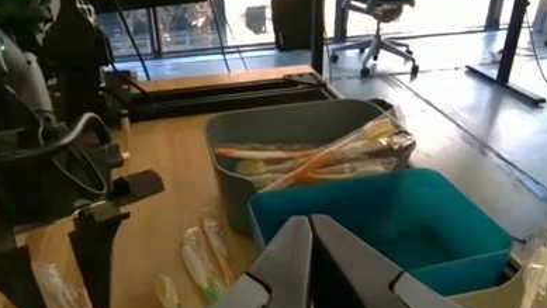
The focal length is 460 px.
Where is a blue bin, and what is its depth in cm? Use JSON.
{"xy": [405, 208], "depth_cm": 44.2}
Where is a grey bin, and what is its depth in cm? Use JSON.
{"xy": [317, 123], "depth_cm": 54.4}
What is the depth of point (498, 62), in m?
3.366
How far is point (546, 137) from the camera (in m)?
2.427
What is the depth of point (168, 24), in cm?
359.5
